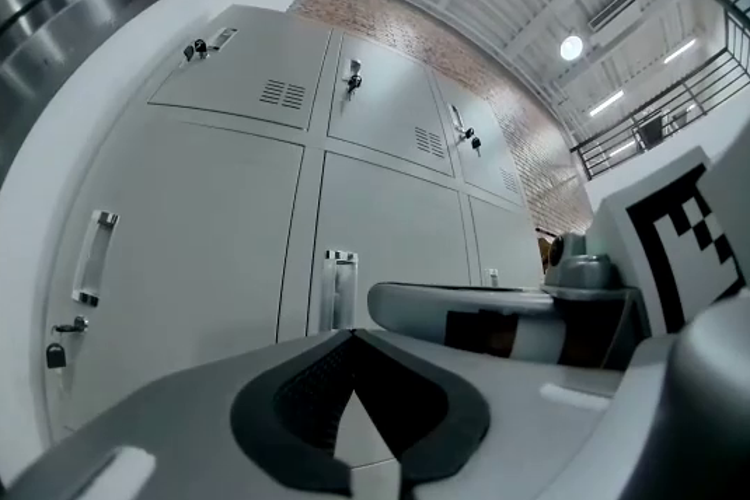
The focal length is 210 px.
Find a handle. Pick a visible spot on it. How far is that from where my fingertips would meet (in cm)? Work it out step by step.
Where the fingertips would meet: pixel (362, 330), depth ≈ 11.0 cm
Handle: pixel (338, 286), depth ≈ 24.1 cm
Forward = object depth − fingertip depth = 24.1 − 11.0 = 13.1 cm
Right of the fingertips ≈ -1.8 cm
Down from the fingertips ≈ 0.9 cm
Straight-line distance = √(forward² + right² + down²) = √(13.1² + (-1.8)² + 0.9²) = 13.3 cm
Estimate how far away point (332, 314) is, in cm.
22.9
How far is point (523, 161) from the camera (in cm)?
157.7
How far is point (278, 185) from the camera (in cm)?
25.3
